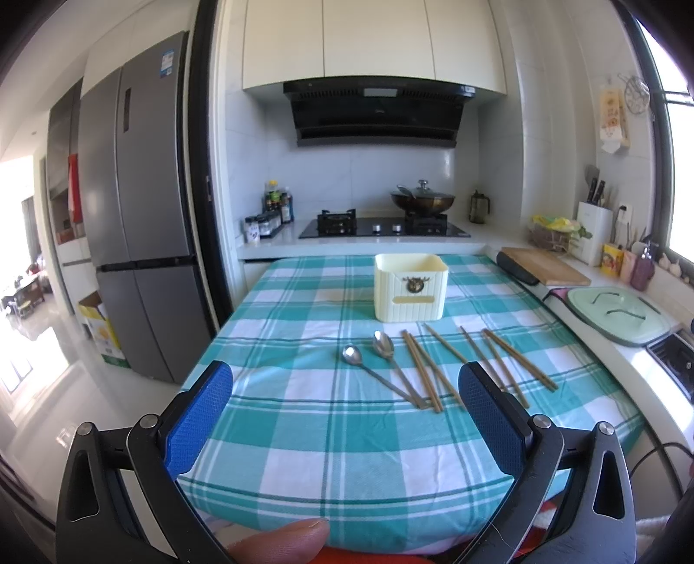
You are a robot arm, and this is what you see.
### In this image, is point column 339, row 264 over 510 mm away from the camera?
Yes

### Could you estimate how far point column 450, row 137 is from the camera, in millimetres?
1231 mm

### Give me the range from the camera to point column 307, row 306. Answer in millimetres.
684 mm

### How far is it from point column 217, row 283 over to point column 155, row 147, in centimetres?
66.3 cm

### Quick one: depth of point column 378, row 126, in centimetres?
119.3 cm

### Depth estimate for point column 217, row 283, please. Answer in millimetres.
1018 mm

